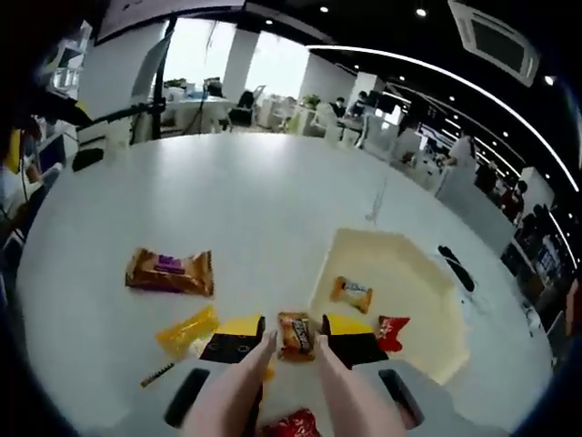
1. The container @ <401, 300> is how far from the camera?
187 mm
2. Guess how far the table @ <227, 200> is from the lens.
257 mm
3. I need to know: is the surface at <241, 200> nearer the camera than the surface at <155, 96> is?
Yes
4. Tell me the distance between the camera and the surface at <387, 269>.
220 mm
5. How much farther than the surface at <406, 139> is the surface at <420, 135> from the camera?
436 mm
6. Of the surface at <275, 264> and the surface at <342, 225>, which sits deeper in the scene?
The surface at <342, 225>
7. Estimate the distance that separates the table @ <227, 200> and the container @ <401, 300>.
259 mm
